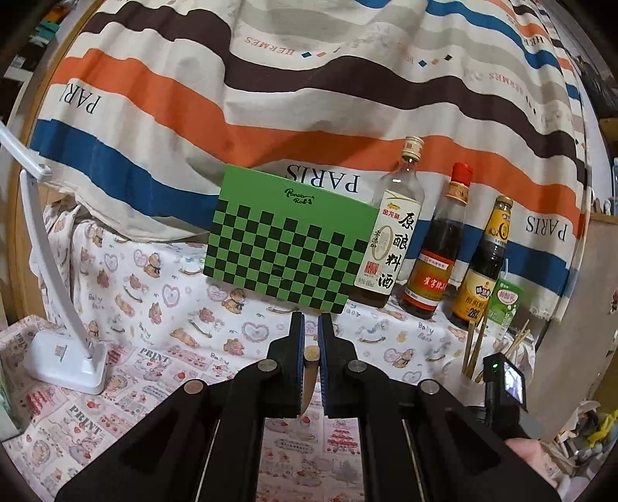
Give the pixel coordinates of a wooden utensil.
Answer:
(309, 370)

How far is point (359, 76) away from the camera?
0.257 m

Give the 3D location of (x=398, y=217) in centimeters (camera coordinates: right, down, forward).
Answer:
(12.4, -5.4, 30.3)

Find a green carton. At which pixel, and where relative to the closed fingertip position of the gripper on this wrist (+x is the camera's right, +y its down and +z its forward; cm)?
[504,304], offset (37.6, 5.5, 20.0)

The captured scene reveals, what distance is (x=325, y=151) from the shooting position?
34.8 cm

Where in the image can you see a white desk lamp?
(67, 356)

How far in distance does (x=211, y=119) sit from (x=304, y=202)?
18.7 cm

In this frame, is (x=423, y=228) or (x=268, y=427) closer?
(x=268, y=427)

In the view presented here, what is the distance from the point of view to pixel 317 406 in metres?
0.290

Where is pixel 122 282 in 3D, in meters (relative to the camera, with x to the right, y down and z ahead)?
(-0.290, 0.039, 0.289)

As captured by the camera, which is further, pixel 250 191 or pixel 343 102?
pixel 343 102

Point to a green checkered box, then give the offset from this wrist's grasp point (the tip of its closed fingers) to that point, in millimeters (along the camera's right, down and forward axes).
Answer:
(287, 239), offset (-21, -54, 124)

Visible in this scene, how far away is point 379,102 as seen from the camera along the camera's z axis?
30.8 cm

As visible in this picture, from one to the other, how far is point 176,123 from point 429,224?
401mm

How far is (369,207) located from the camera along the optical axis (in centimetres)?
24.6

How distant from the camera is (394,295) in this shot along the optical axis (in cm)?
40.4

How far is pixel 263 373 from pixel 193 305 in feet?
0.851

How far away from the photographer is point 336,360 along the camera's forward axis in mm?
87

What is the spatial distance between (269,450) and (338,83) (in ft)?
1.514

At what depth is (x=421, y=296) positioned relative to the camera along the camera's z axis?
0.335 meters

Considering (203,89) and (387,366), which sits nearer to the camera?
(203,89)
